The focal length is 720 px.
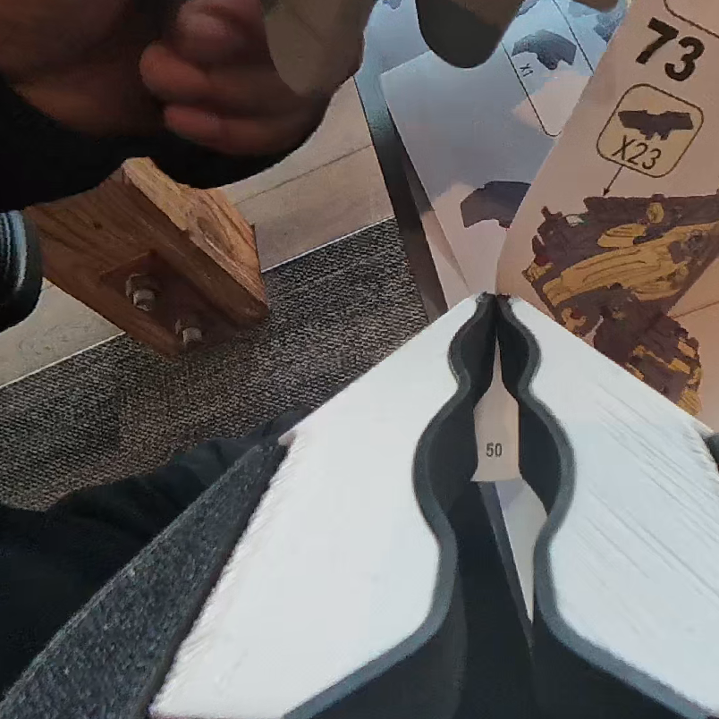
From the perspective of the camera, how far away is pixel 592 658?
6.5cm

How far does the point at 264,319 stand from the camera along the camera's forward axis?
1148mm

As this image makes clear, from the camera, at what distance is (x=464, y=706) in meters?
0.153

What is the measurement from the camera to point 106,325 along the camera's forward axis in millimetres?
1284

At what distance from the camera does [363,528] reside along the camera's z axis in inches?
3.29
